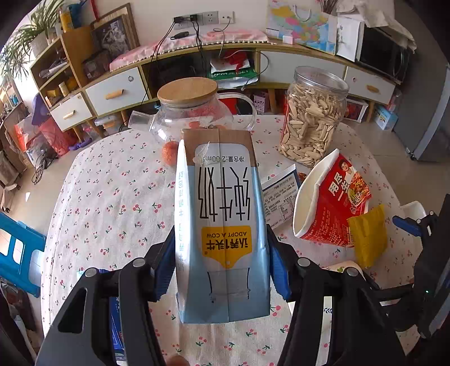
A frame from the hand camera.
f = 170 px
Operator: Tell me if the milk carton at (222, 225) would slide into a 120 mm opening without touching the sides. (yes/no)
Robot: yes
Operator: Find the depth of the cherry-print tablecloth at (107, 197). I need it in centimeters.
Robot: The depth is 26.7 cm.
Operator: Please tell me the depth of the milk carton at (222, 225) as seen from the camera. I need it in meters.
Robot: The camera is 0.091 m from the milk carton at (222, 225).
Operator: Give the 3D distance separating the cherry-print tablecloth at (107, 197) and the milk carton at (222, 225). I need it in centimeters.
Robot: Approximately 27.3 cm.
